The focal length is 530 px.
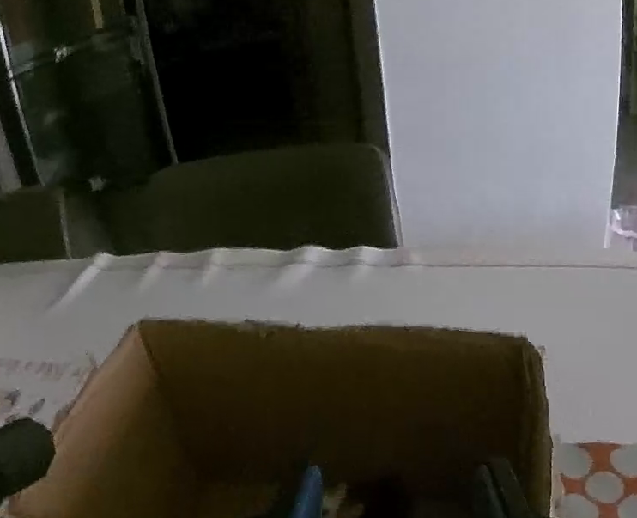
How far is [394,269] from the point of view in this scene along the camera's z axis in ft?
1.98

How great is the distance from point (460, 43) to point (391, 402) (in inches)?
44.32

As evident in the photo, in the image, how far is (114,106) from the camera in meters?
1.67

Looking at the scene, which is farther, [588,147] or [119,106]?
[119,106]

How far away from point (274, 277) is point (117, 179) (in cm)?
141.2

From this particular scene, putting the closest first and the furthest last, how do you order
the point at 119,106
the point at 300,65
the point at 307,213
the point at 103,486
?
the point at 103,486, the point at 307,213, the point at 300,65, the point at 119,106

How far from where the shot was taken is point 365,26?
121.7 centimetres

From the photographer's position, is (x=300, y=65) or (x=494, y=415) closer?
(x=494, y=415)

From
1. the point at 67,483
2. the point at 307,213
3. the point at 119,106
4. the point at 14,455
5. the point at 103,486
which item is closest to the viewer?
the point at 14,455

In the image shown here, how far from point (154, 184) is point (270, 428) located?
535mm

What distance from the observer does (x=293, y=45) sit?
57.97 inches

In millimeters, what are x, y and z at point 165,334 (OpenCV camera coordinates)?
(-92, 42, 304)

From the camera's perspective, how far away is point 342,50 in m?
1.38

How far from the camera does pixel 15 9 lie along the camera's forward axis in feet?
5.10

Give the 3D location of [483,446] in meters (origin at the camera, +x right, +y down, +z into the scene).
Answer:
(0.092, 0.105, 0.275)

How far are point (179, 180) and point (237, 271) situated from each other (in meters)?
0.18

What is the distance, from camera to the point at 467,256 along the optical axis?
23.61 inches

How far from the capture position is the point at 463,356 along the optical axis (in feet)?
0.82

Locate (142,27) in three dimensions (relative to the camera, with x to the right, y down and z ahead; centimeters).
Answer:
(-56.2, -72.4, 147.2)

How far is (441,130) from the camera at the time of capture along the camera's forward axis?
1.31 meters

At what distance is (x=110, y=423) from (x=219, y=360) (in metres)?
0.07

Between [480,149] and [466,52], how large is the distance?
25.8 centimetres

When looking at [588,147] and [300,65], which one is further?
[300,65]
